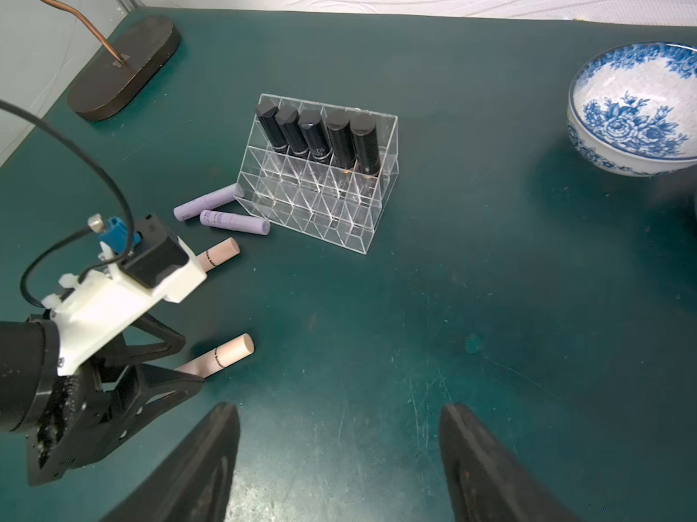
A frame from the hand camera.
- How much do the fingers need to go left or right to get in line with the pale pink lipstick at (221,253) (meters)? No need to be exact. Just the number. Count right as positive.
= -0.12
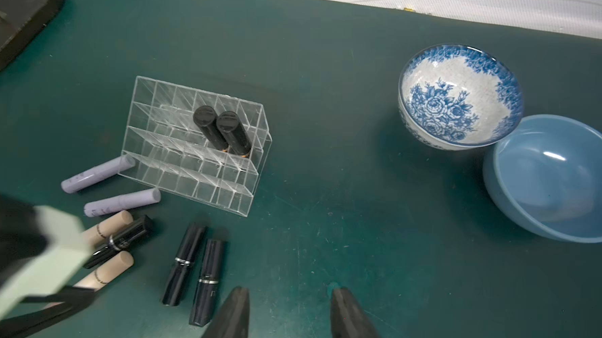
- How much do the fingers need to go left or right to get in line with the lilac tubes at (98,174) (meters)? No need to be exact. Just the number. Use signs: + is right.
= -0.23
